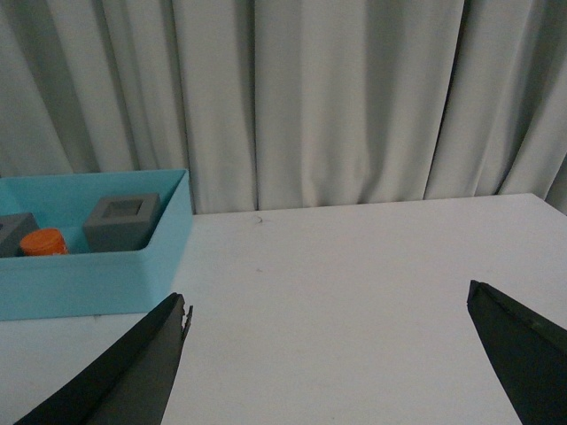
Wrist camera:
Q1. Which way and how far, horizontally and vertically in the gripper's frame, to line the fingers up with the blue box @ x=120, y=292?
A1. left 20.8 cm; down 22.5 cm

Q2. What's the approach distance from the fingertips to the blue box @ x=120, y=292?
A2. 24.8 cm

